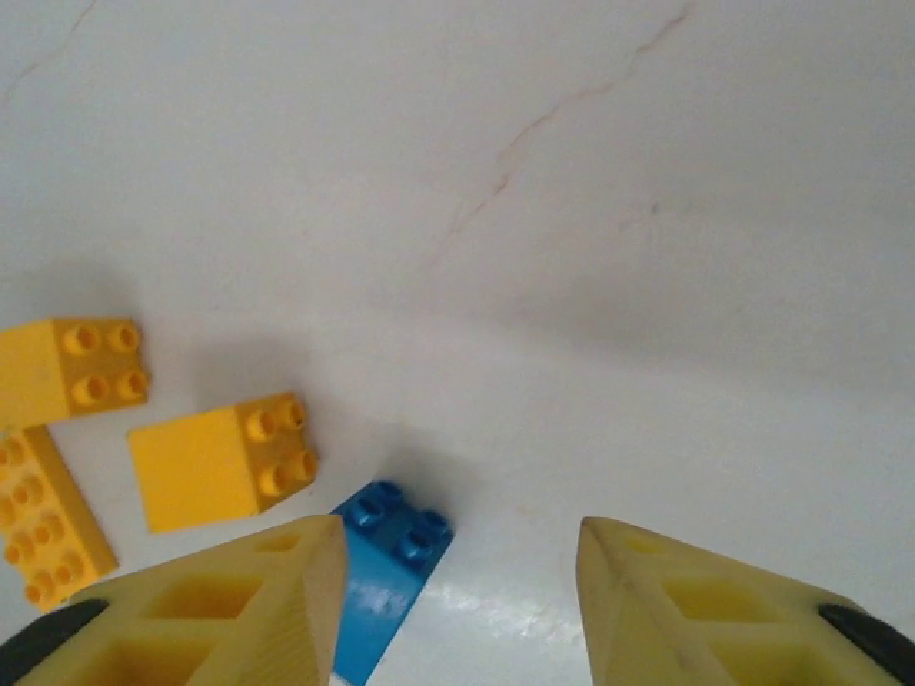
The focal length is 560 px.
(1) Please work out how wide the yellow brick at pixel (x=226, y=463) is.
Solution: 3.1 cm
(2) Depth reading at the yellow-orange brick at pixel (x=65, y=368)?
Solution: 17.1 cm
